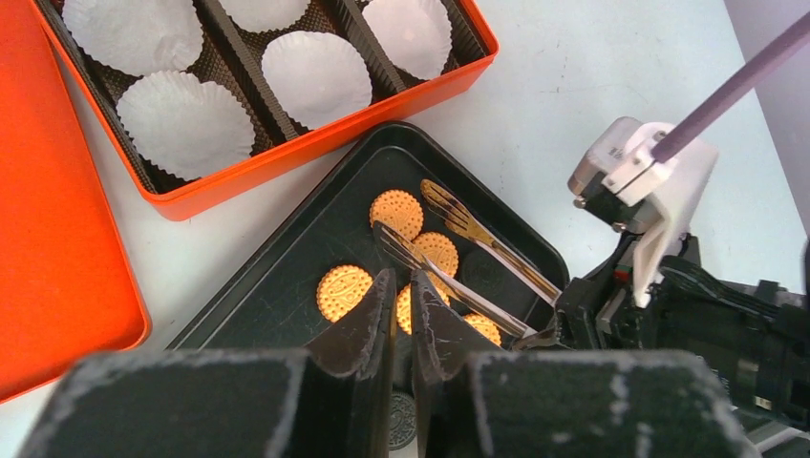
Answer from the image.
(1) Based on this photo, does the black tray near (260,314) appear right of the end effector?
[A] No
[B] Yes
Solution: A
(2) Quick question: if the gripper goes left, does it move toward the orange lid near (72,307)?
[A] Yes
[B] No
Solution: A
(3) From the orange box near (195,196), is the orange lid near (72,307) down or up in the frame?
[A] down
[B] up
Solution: A
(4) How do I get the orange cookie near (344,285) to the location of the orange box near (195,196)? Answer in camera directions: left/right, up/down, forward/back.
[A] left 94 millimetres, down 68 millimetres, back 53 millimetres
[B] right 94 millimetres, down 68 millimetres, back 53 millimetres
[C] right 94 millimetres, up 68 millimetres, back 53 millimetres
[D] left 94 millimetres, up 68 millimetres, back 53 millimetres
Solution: D
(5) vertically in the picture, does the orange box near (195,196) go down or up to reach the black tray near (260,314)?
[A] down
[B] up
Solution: A
